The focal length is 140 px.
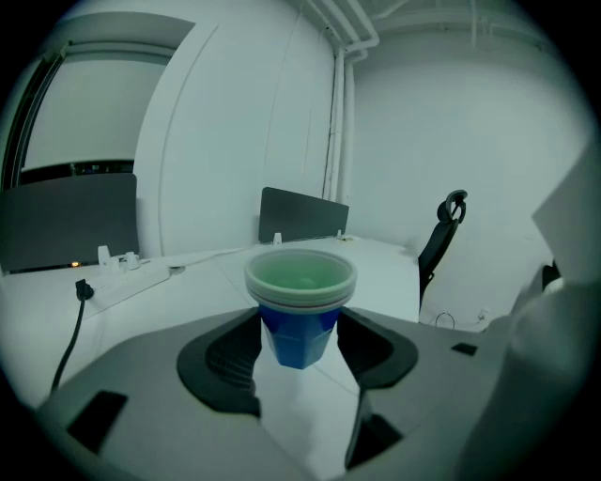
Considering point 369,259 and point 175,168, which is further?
point 369,259

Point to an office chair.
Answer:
[441,235]

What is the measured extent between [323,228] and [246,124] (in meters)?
0.719

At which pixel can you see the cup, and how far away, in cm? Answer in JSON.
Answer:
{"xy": [300, 301], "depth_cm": 6.1}

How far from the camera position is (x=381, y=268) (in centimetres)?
49.1

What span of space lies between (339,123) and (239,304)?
4.293 ft

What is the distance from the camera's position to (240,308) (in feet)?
0.745

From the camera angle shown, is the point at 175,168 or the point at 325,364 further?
the point at 175,168

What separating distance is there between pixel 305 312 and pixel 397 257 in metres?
0.783

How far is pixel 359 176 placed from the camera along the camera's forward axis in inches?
43.46

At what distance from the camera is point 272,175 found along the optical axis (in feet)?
2.308

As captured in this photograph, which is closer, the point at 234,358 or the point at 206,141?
the point at 234,358

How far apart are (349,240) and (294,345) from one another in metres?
0.989

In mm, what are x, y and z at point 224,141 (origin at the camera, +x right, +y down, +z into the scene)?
(-309, -412, 484)

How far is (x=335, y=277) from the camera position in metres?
0.096

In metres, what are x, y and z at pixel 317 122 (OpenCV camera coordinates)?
(0.135, -0.839, 0.841)

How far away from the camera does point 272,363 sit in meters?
0.140

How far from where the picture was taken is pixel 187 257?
38.5cm

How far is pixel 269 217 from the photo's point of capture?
0.595 metres
